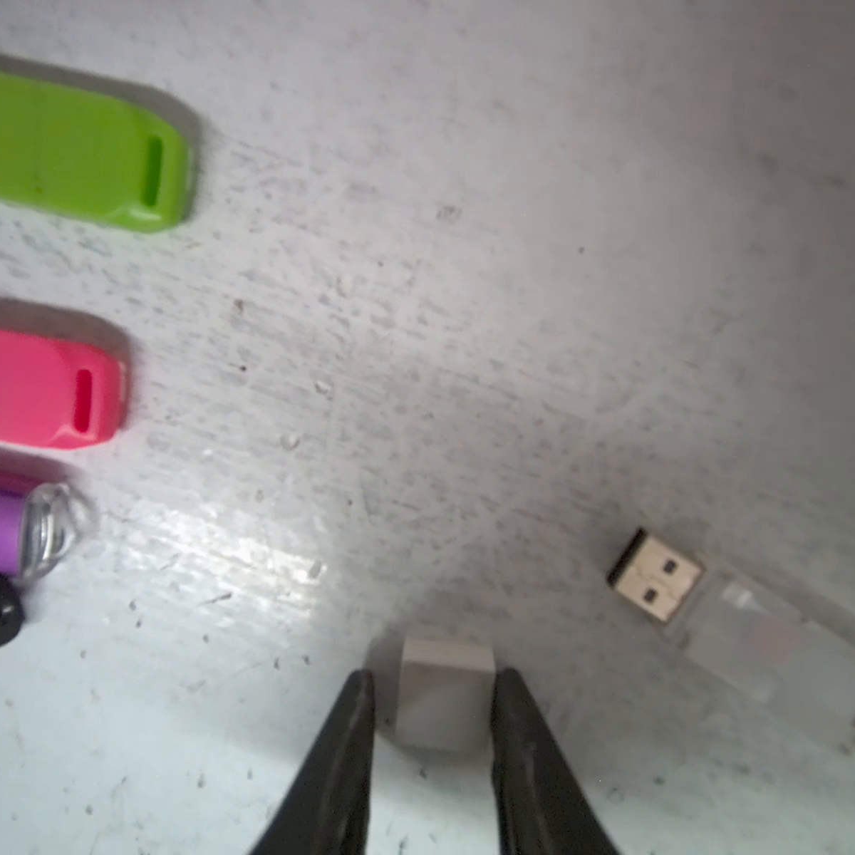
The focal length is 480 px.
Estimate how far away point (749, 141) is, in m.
0.081
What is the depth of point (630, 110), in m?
0.081
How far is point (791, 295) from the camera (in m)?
0.085
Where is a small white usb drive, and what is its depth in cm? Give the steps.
Position in the image: (703, 600)
Opposite edges: (725, 681), (778, 596)
Span in the image = √((778 - 725)² + (681 - 596)²) = 100 px
Real span ≈ 1.8 cm
Depth = focal length × real span / span in the image = 480 × 1.8 / 100 = 8.6 cm
